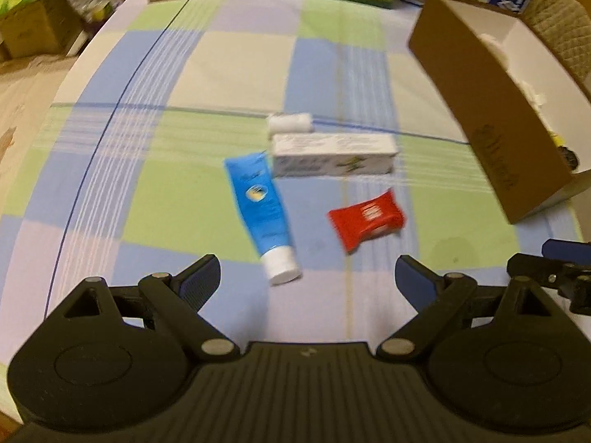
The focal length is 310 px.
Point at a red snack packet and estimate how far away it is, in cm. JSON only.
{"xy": [379, 215], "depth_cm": 27.2}
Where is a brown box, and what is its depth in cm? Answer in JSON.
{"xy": [528, 173], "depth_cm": 27.9}
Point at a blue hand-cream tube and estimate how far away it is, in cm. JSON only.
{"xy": [258, 201], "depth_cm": 28.1}
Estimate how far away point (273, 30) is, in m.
0.435
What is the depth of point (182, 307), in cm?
7.5
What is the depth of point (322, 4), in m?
0.497
